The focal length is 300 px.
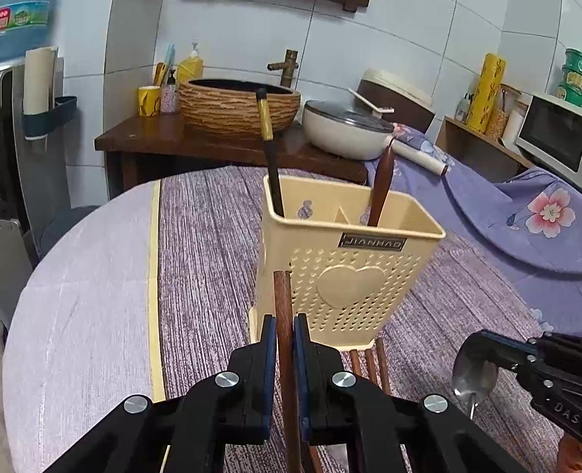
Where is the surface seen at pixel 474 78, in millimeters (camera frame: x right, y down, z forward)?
(866, -754, 1055)

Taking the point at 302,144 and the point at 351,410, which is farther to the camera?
the point at 302,144

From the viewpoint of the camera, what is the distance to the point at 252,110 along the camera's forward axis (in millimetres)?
734

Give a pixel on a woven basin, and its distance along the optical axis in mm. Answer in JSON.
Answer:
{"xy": [239, 105], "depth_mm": 716}

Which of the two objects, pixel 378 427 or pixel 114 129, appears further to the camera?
pixel 114 129

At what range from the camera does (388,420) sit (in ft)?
0.198

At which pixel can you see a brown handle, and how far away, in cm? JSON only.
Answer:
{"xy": [381, 187], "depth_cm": 25.0}

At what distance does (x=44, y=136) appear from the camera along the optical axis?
52.2cm

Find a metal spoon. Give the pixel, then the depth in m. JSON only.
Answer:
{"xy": [473, 378], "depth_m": 0.172}

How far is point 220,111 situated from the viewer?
2.388 ft

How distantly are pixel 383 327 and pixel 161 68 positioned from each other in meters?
1.134

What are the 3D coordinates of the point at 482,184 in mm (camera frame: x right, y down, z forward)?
(596, -167, 779)

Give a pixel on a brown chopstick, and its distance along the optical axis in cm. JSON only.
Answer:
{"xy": [281, 298], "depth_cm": 12.8}

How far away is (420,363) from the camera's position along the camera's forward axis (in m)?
0.291

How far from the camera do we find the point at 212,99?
70.7 centimetres

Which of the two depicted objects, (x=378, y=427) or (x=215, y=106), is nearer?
(x=378, y=427)

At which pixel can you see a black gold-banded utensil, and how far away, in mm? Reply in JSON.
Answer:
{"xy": [270, 148], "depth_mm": 225}

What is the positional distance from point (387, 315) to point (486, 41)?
146.2cm

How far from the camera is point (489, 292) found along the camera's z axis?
0.428 metres

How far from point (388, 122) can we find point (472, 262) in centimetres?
63.8

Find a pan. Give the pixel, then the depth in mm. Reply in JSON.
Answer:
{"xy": [345, 129], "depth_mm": 756}

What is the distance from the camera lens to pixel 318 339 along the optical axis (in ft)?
0.911

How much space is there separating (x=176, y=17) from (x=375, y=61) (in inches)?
32.26
